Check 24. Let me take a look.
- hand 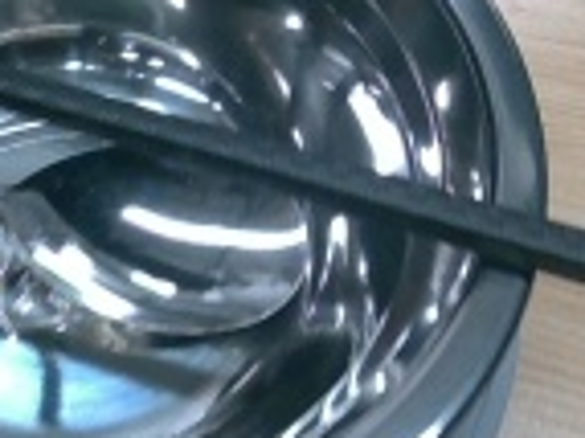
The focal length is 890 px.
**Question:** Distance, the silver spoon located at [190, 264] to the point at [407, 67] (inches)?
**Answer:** 1.9in

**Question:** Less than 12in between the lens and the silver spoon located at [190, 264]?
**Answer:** Yep

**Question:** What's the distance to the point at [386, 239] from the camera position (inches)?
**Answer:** 5.6in

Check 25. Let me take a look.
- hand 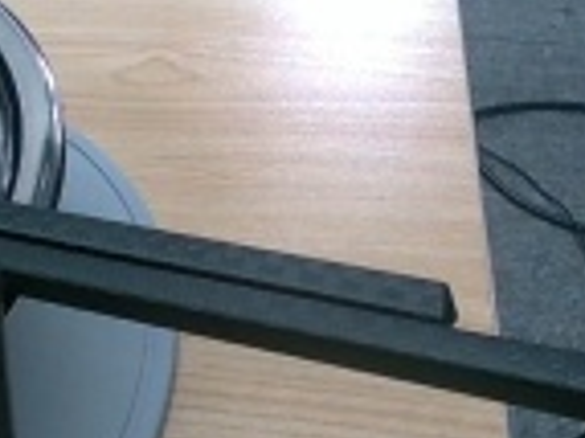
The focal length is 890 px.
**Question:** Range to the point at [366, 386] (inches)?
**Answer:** 6.4in

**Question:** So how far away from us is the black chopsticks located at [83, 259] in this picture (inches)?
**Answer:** 3.9in

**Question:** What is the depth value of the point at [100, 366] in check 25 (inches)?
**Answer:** 6.2in

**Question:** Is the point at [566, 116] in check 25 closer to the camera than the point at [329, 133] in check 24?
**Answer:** Nope

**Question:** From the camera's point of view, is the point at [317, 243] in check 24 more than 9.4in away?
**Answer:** Nope

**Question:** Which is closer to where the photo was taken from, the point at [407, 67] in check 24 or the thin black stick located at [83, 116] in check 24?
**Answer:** The thin black stick located at [83, 116] in check 24

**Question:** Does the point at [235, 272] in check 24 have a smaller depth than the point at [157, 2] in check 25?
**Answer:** Yep

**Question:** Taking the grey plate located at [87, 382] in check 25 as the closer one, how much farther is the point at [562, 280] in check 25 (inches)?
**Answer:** 33.7in

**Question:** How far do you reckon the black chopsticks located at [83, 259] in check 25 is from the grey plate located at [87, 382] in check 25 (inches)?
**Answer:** 2.5in

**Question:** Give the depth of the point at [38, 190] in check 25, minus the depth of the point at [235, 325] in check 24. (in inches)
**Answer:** -0.9in

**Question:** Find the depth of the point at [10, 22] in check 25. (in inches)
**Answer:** 6.0in

